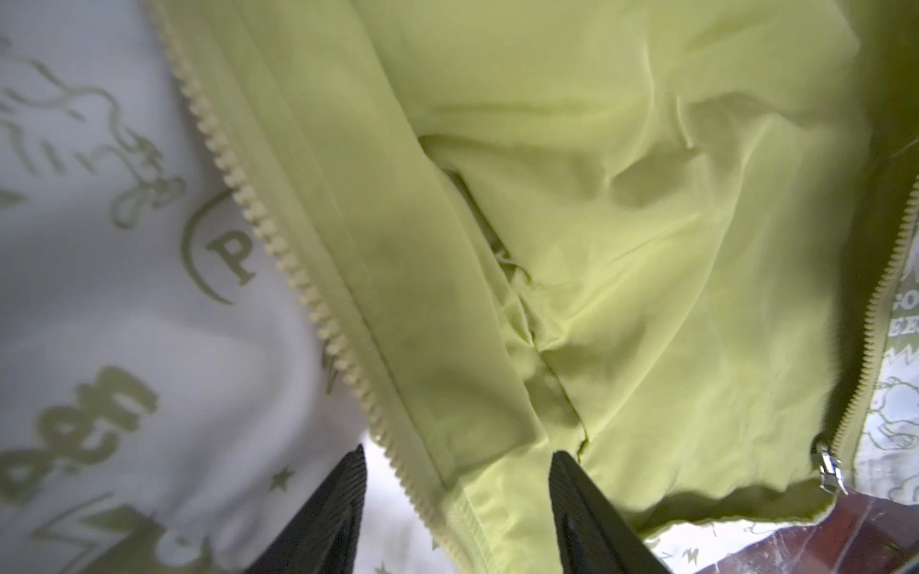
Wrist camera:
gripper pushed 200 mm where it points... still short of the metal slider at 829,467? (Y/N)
N
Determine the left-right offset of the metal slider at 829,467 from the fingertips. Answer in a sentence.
The arm's lateral step to align the jaws with the metal slider at 829,467 is 235 mm right.
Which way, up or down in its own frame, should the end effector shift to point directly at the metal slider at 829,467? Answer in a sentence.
For pointing at the metal slider at 829,467, the required vertical shift in the gripper's frame is down.
